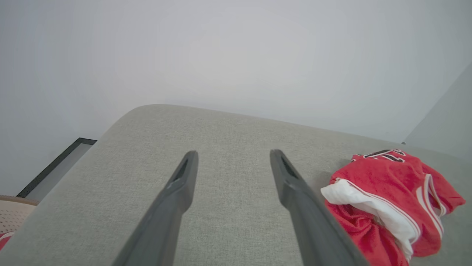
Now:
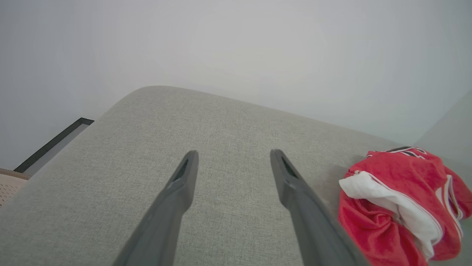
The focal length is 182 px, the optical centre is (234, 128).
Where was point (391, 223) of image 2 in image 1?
[372, 225]
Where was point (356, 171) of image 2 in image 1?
[337, 178]
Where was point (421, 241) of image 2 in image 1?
[400, 241]
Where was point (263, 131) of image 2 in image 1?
[252, 143]
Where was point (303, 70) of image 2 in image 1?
[290, 78]
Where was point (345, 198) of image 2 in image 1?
[329, 204]
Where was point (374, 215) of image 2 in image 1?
[355, 219]
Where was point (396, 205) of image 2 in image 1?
[374, 209]
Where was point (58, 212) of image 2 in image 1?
[65, 238]
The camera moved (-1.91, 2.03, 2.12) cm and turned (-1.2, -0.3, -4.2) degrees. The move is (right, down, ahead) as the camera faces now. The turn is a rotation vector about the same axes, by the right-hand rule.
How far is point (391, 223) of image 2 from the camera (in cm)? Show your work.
Same point in image 1: (372, 225)
Lens distortion: too large to triangulate
Estimated depth ≈ 21.3 cm
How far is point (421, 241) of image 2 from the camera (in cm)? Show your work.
Same point in image 1: (400, 241)
Lens distortion: too large to triangulate
Estimated depth ≈ 19.7 cm
